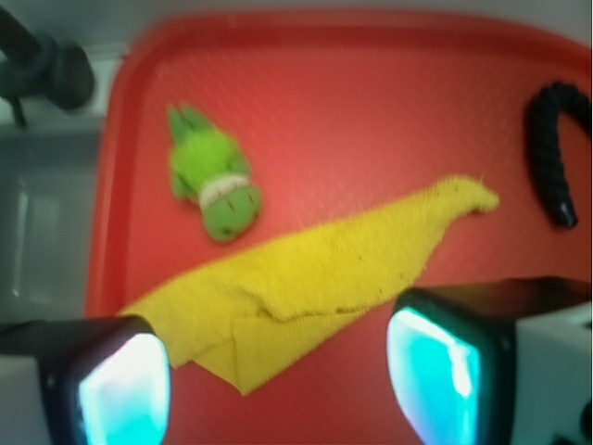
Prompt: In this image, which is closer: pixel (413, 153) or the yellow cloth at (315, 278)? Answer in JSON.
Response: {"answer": "yellow cloth at (315, 278)"}

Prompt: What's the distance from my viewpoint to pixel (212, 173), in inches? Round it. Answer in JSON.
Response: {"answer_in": 6}

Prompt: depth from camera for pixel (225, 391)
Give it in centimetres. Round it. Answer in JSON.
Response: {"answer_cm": 17}

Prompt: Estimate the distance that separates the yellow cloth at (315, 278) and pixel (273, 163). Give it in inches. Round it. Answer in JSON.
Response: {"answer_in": 3}

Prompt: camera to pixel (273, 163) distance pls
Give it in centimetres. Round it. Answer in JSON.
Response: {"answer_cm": 19}

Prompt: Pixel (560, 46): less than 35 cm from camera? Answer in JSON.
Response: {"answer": true}

